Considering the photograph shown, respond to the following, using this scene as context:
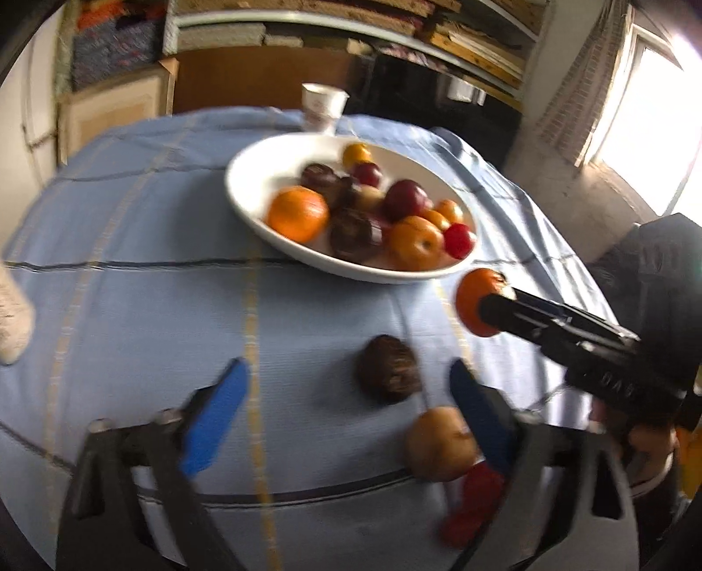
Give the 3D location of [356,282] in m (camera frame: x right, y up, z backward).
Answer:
(0.008, 0.006, -0.213)

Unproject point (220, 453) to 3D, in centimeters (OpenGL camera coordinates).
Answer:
(-6.9, -8.9, -11.5)

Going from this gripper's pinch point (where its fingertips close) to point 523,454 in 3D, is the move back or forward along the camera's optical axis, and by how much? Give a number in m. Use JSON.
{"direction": "back", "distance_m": 0.081}

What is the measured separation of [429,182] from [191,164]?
30.9 centimetres

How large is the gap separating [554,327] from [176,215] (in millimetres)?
303

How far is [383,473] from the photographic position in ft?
0.42

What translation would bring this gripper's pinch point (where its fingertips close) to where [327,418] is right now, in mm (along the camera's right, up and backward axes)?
(-11, -40, -13)

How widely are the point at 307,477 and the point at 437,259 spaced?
175 mm

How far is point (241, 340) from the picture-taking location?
0.16 m

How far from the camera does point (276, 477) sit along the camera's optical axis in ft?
0.38

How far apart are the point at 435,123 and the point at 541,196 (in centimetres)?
76.3

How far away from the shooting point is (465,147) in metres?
0.53

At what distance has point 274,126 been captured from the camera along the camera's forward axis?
403 mm

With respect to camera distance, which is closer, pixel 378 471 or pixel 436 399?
pixel 378 471

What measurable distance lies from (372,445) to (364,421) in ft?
0.05

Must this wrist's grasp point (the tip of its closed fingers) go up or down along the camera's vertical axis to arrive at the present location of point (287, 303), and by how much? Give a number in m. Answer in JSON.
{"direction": "up", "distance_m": 0.025}

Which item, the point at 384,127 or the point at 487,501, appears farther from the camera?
the point at 384,127

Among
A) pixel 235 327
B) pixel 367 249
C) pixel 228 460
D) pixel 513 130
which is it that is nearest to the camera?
pixel 228 460

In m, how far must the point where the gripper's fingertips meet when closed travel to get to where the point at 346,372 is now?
0.04

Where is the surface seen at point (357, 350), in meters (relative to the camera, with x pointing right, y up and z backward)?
(0.007, -0.040, -0.176)

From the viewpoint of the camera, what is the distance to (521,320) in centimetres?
12.3

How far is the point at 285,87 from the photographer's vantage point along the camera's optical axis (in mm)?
918

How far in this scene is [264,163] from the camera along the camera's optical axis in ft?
0.85

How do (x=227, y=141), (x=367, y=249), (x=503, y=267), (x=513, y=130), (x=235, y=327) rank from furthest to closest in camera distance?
(x=513, y=130) > (x=227, y=141) > (x=503, y=267) > (x=367, y=249) > (x=235, y=327)

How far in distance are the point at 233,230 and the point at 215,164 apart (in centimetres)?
14.1

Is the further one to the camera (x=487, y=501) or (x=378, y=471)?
(x=378, y=471)

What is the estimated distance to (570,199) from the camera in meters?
1.04
